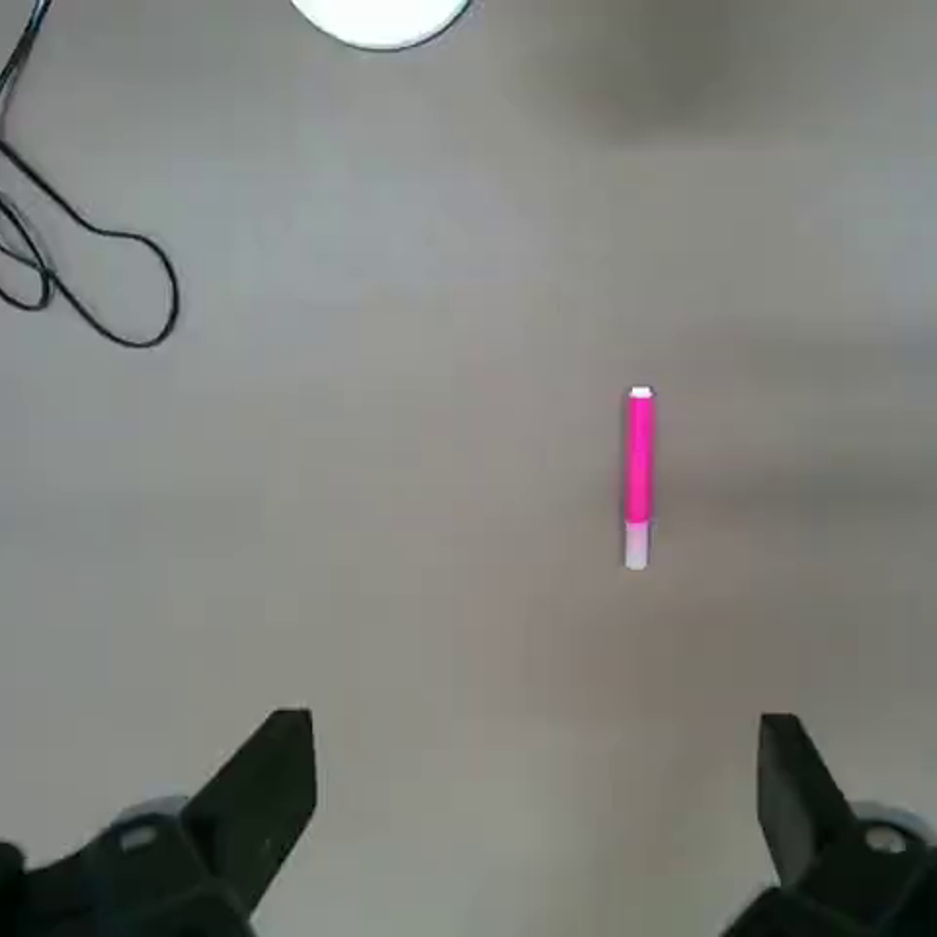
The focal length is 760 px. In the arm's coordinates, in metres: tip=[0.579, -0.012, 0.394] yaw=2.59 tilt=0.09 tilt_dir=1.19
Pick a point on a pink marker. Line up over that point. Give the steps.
Pink marker: pixel (639, 477)
Where the gripper would land: (571, 433)
Gap right in the picture ≈ 0.049 m
Gap up in the picture ≈ -0.031 m
Picture right, in the arm's axes = (cos(yaw), sin(yaw)) = (cos(2.59), sin(2.59)) = (-0.852, 0.524)
Picture up, in the arm's axes = (-sin(yaw), cos(yaw)) = (-0.524, -0.852)
Move = gap right × picture right + gap up × picture up = 0.049 × (-0.852, 0.524) + (-0.031) × (-0.524, -0.852) = (-0.026, 0.052) m
New position = tip + move = (0.579, -0.012) + (-0.026, 0.052) = (0.553, 0.040) m
Length of the move = √((-0.026)² + 0.052²) = 0.058 m
Lined up before moving (within 0.02 m)? 0.058 ≥ 0.02, so no
